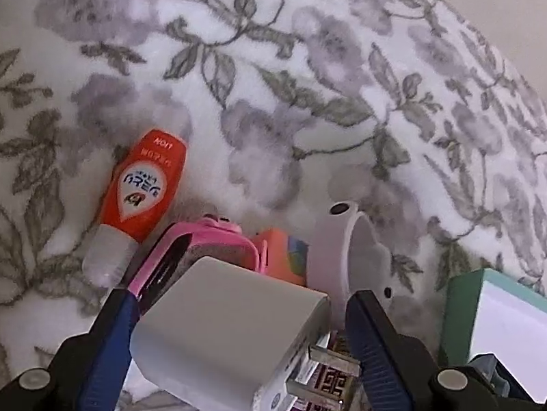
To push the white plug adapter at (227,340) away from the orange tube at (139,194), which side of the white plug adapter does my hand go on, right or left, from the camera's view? left
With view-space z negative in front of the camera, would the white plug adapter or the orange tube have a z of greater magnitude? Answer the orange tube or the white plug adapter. the orange tube
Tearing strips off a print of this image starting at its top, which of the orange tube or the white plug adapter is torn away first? the orange tube
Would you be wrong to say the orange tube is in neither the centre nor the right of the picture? no
